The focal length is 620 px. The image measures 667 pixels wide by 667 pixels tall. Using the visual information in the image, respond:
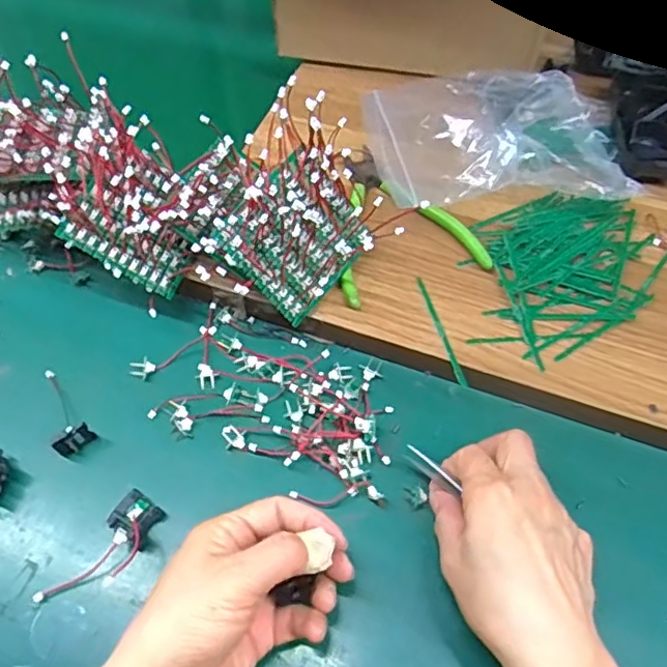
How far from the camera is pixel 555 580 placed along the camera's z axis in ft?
0.958

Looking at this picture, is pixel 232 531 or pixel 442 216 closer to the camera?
pixel 232 531

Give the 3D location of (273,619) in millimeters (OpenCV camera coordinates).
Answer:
(-31, 148, 321)

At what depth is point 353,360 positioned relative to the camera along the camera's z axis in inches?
16.75

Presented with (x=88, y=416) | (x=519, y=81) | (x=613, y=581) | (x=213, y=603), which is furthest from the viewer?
(x=519, y=81)

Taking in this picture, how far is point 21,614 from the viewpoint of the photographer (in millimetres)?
348

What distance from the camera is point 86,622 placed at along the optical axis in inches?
13.65

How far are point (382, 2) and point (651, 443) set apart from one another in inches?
16.36

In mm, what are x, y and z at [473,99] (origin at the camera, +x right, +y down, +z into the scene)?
(115, -191, 508)

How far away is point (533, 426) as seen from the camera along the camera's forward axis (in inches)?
15.54

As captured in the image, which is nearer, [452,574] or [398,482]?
[452,574]

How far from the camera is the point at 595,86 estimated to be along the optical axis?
540 millimetres

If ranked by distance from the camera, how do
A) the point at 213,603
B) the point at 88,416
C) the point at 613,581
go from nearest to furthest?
the point at 213,603
the point at 613,581
the point at 88,416

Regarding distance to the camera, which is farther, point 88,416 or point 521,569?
point 88,416

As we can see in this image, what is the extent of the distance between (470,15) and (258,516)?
450 mm

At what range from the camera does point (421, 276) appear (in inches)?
17.14

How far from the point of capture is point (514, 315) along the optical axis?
413 mm

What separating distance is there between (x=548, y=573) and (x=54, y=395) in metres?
0.326

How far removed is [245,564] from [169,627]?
40 mm

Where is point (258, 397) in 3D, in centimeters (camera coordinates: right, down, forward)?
(-5.0, 4.2, 41.2)

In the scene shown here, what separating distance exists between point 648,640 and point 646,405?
0.132 metres

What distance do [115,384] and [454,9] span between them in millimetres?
416

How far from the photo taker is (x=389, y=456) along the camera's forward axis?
0.390 meters
